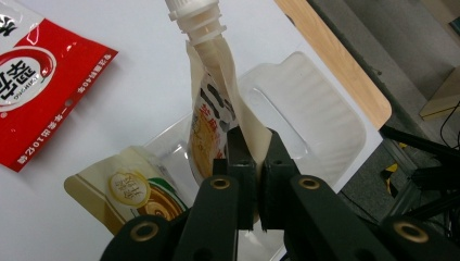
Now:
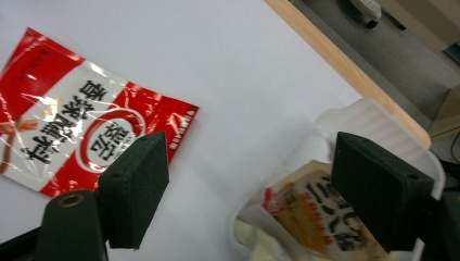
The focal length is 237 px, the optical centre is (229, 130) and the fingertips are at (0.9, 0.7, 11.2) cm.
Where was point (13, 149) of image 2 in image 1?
out of view
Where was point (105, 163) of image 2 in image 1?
[3, 102]
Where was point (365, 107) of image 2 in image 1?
[298, 62]
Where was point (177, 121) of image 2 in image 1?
[91, 64]
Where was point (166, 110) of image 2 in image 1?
[81, 52]
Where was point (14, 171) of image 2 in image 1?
out of view
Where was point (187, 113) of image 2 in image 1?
[103, 57]
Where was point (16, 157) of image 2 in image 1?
out of view
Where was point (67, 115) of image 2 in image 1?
out of view
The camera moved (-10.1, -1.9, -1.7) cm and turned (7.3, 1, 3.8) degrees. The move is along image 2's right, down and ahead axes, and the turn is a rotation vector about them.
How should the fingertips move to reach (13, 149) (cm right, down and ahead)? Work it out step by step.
In image 1: out of view, so can't triangulate
Depth by eye ≈ 22.9 cm
Right of the camera ≈ -21.1 cm
Down from the camera ≈ 1.9 cm
Offset = (right, down, depth) − fingertips = (-21.1, 1.9, 22.9) − (0.9, 0.7, 11.2) = (-22.0, 1.2, 11.7) cm
Between the fingers? no
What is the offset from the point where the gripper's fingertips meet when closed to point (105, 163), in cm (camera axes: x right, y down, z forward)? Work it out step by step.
In image 1: (3, 102)
Lens distortion: small
Without the rotation = (3, 102) rotated by (-7.3, -1, -3.8) degrees = (-5, 147)
Parallax in x = -5 − 105 = -110 px
Pixels from centre = -5 − 229 = -234 px
Depth = (focal length × move right − pixels from centre × move ahead) / parallax = (237 × (-10.1) − (-234) × (-1.7)) / (-110) = (-2393.7 − 397.8) / (-110) = -2791.5 / (-110) = 25.4 cm
Right of the camera ≈ -13.5 cm
Down from the camera ≈ 3.6 cm
Offset = (right, down, depth) − fingertips = (-13.5, 3.6, 25.4) − (0.9, 0.7, 11.2) = (-14.4, 2.9, 14.2) cm
Between the fingers? no
